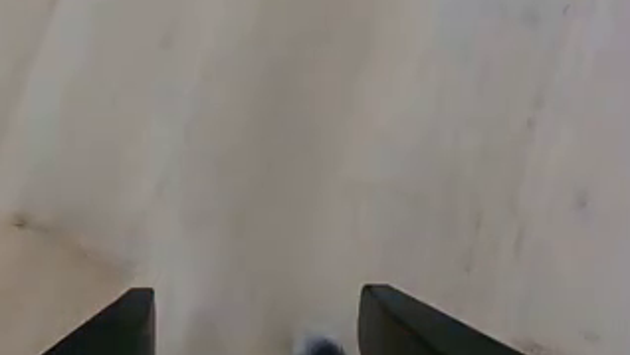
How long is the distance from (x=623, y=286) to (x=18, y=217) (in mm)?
140

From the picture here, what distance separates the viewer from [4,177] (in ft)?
0.492

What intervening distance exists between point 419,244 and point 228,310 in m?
0.046

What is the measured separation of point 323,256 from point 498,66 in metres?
0.062

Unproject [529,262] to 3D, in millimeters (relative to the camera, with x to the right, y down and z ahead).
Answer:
(48, 19, 154)

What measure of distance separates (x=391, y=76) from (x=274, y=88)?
2.8cm

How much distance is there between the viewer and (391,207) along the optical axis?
0.155 m

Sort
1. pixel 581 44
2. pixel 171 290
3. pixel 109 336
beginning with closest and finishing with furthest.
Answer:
pixel 109 336, pixel 171 290, pixel 581 44

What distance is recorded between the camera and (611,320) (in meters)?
0.152

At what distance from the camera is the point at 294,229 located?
0.499ft

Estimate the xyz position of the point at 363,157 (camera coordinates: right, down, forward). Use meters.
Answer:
(0.011, -0.005, 0.157)

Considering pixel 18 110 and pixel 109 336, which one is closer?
pixel 109 336

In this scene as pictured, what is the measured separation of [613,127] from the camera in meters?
0.163

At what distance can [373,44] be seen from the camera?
0.540ft

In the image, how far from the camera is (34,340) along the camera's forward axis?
0.141m

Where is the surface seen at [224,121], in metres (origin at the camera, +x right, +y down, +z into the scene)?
(-0.022, -0.013, 0.157)

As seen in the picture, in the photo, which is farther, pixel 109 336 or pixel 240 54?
pixel 240 54

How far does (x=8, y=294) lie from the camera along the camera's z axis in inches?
5.64

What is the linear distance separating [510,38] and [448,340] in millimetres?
102

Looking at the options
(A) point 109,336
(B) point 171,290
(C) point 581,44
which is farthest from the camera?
(C) point 581,44

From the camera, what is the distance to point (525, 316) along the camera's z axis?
0.151 m

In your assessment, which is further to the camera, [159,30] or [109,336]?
[159,30]
